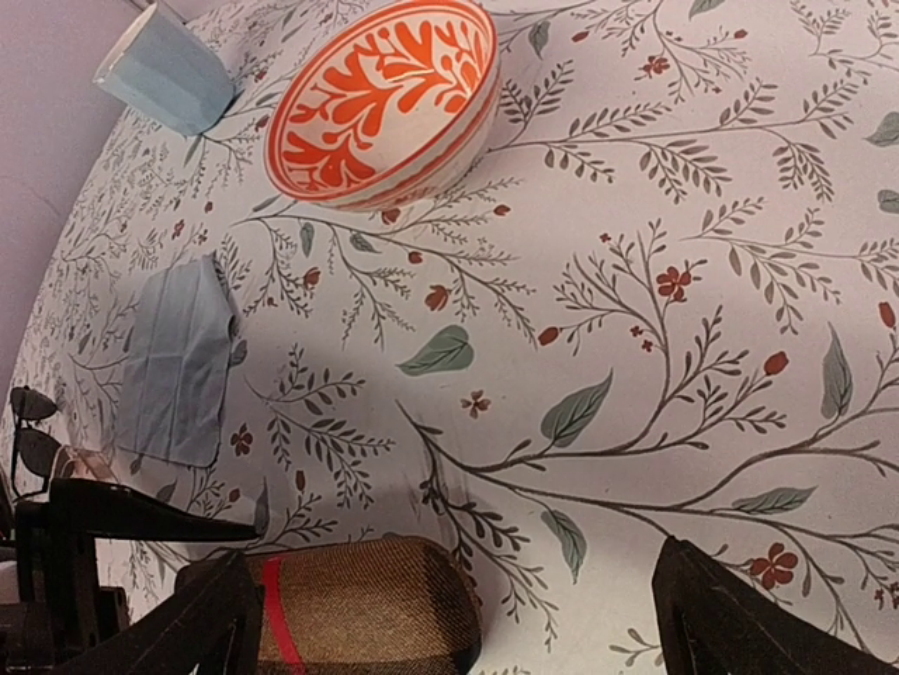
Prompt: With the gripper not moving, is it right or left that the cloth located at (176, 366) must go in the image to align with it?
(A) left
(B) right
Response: B

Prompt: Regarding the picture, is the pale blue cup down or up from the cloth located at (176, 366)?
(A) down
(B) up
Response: B

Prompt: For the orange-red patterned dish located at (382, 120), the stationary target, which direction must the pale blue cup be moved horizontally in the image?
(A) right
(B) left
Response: A

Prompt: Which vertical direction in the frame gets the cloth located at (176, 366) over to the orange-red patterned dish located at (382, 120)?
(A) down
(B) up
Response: B

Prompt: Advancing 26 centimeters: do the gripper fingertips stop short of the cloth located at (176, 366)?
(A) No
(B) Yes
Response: A

